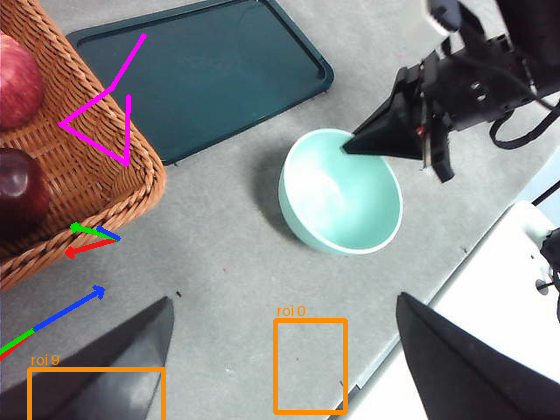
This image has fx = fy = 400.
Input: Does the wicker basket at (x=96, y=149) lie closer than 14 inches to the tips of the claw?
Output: yep
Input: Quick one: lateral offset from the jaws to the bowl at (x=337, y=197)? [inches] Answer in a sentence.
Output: The arm's lateral step to align the jaws with the bowl at (x=337, y=197) is 2.1 inches right.
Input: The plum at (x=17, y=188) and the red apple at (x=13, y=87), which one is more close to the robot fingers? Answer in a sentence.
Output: Checking the plum at (x=17, y=188) against the red apple at (x=13, y=87), the one nearer my gripper is the plum.
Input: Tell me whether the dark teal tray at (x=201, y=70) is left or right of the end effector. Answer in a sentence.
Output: In this image, the dark teal tray at (x=201, y=70) sits on the gripper's left.
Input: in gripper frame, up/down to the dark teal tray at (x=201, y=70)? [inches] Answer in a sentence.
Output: Seen from the wrist camera, the dark teal tray at (x=201, y=70) sits off the gripper axis vertically, at 2.5 inches up.
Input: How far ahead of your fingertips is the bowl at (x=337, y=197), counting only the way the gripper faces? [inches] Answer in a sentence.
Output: Measured along the approach axis, the fingertips are short of the bowl at (x=337, y=197) by 11.5 inches.
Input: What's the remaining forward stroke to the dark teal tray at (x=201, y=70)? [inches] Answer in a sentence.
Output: Depth-wise, along the approach, the dark teal tray at (x=201, y=70) lies in front of the fingers by 13.7 inches.
